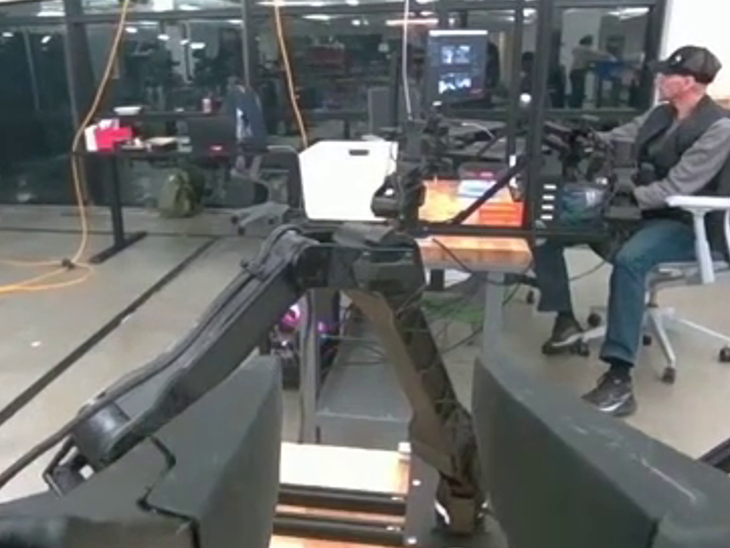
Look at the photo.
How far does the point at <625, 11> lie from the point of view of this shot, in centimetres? 416.2 centimetres
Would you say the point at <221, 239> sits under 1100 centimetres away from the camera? Yes
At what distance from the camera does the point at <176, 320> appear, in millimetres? 3818 millimetres
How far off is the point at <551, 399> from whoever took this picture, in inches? 3.5 inches
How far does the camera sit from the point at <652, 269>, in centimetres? 261.7 centimetres
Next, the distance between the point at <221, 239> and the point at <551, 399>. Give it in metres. 5.551 metres
